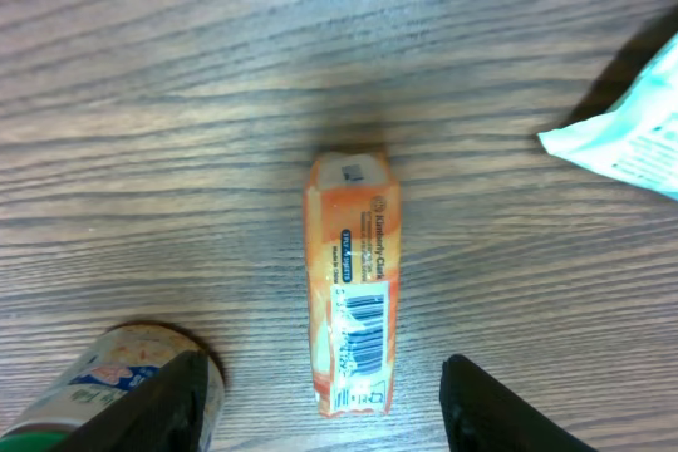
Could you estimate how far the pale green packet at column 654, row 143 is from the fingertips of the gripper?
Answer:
11.9 cm from the fingertips.
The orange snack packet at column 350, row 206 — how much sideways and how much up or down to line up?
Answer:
Slide 0.6 cm right and 3.2 cm up.
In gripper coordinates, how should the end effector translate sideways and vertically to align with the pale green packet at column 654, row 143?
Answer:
It's 9.9 cm right and 4.3 cm up.
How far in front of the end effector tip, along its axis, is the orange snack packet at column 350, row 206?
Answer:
It's 2.4 cm.
